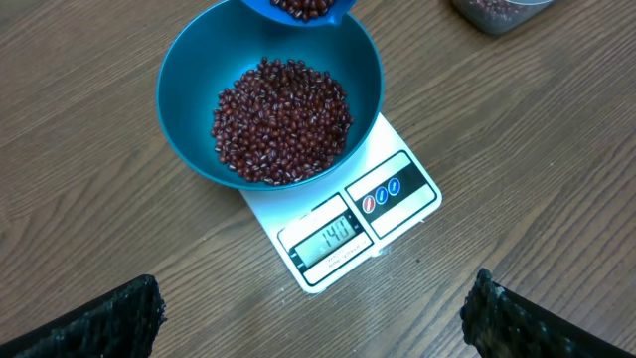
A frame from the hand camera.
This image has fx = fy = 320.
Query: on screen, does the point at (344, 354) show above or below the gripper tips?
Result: below
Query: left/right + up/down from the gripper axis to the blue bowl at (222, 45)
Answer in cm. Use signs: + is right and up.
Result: (-8.6, 5.4)
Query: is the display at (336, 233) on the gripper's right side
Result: yes
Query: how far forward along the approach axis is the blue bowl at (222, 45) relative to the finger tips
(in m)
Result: 0.235
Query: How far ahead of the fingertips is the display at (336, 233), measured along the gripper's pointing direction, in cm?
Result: 16.8
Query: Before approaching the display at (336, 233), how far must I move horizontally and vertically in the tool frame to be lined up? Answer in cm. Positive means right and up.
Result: (1.5, -9.8)
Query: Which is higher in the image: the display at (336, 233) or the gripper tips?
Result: the display at (336, 233)
